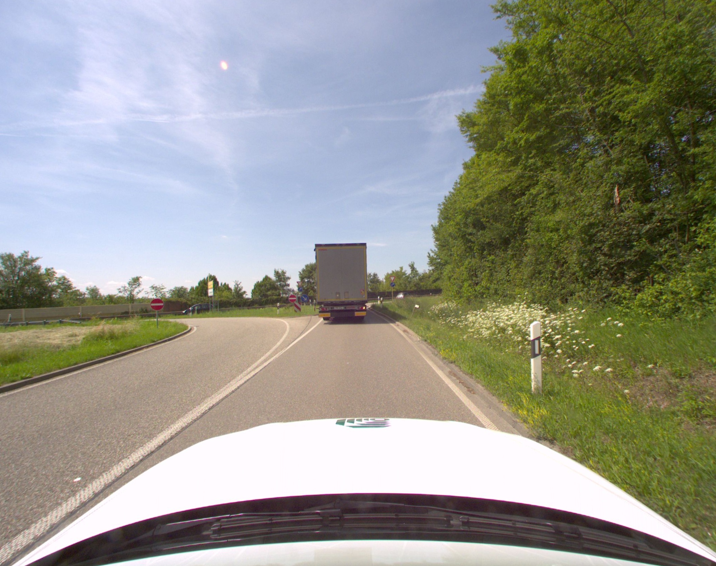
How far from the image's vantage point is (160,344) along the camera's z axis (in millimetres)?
11499

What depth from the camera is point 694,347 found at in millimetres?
4790

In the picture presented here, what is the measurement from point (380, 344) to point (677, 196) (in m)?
7.57

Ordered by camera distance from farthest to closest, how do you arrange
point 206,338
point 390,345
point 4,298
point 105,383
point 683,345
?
point 4,298
point 206,338
point 390,345
point 105,383
point 683,345

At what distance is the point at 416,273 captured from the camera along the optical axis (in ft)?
251

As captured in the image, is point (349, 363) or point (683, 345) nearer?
point (683, 345)

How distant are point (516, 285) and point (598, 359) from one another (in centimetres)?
831

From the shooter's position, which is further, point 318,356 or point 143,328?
point 143,328

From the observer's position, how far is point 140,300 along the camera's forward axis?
168ft

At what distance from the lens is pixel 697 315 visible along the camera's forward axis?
5.55m

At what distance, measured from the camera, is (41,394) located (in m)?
5.55

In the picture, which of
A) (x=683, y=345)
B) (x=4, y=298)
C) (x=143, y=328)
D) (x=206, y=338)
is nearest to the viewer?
(x=683, y=345)

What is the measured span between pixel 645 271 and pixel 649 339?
250cm

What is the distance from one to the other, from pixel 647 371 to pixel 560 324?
6.55 ft

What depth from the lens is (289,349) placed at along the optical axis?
919cm

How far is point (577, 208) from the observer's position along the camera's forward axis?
345 inches

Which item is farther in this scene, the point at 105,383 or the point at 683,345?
the point at 105,383

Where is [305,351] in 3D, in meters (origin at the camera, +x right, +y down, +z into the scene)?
(-1.44, 1.87, 9.01)

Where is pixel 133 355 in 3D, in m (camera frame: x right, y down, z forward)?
(-6.44, 2.05, 9.35)

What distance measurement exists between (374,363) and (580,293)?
572cm

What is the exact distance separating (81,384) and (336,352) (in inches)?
207

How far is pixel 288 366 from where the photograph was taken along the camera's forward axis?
7043 mm

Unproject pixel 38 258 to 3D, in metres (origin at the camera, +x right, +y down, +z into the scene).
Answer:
(-43.65, -3.24, 45.12)
